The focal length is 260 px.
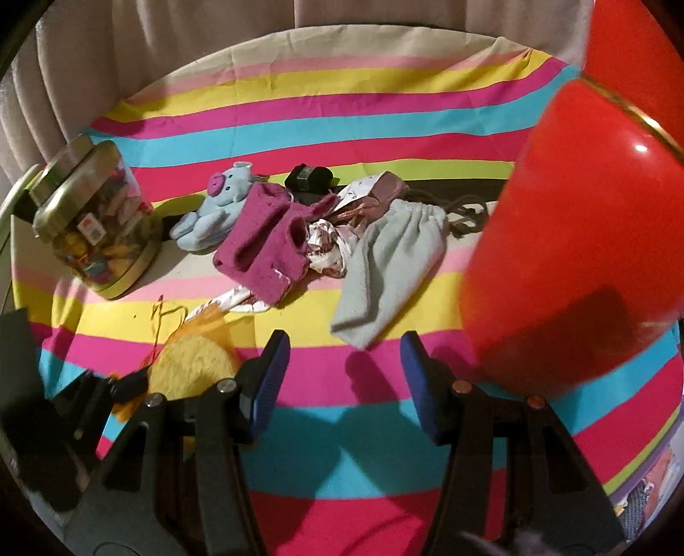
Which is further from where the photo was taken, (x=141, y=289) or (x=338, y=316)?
(x=141, y=289)

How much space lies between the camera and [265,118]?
363 millimetres

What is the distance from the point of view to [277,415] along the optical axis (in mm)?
151

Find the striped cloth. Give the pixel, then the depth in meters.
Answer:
(342,128), 0.354 meters

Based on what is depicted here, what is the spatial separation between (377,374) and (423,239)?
0.106 meters

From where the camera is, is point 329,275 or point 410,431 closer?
point 410,431

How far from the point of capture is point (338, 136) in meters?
0.348

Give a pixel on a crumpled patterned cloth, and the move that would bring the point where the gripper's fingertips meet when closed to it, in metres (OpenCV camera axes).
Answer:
[325, 243], offset (-0.015, -0.053, 0.063)

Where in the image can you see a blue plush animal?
[218,205]

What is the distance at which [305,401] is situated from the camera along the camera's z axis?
6.15 inches

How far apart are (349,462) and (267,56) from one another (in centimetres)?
50.7

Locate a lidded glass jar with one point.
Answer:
(90,222)

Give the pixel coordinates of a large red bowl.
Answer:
(577,256)

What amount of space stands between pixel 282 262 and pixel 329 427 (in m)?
0.125

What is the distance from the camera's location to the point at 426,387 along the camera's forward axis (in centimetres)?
8.1

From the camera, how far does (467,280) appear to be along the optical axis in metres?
0.169

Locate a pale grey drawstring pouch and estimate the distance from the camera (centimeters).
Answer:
(393, 265), 18.8 centimeters

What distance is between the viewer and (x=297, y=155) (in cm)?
33.1

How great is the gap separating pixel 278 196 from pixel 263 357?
17.9 cm

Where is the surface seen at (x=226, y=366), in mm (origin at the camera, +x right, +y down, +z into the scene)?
(-80, 67, 156)

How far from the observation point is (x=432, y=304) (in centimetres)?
18.5

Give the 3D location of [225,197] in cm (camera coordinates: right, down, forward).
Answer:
(-13.0, -7.6, 26.0)

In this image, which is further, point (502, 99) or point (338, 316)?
point (502, 99)
